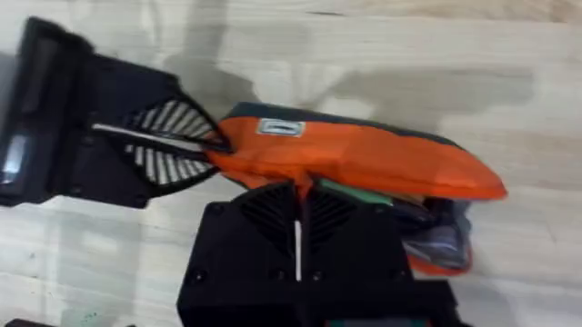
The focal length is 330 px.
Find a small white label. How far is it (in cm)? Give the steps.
Position in the image: (271, 126)
Opposite edges: (259, 125), (304, 129)
Apparent span = √((304 − 259)² + (129 − 125)²) = 45 px
True span ≈ 3.8 cm
Depth = focal length × true span / apparent span = 330 × 3.8 / 45 = 27.9 cm
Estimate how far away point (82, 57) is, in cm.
18.5
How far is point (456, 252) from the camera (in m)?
0.254
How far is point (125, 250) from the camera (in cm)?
37.3
